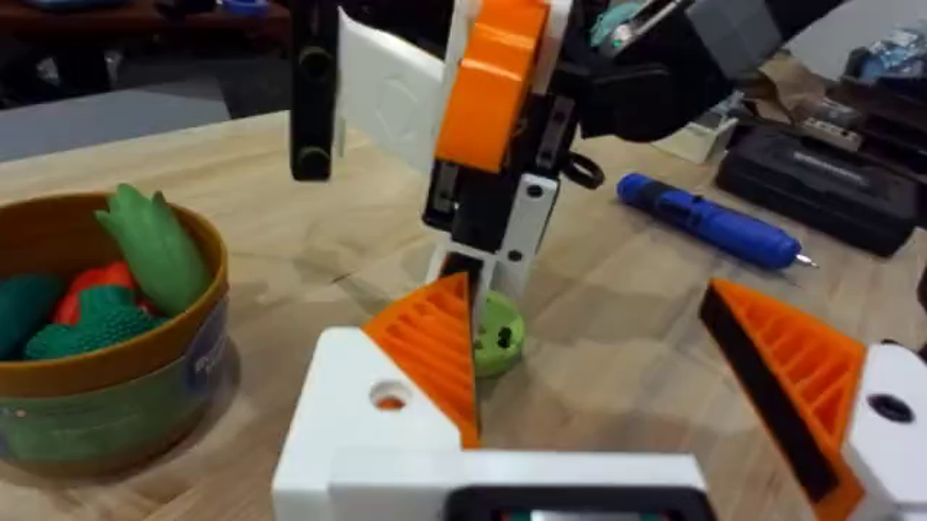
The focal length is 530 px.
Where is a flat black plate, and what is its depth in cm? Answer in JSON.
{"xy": [313, 87], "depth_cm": 24.0}
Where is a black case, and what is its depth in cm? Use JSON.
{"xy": [826, 183], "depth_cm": 65.1}
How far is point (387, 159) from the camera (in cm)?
61.1
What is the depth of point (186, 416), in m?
0.273
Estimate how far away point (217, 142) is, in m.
0.582
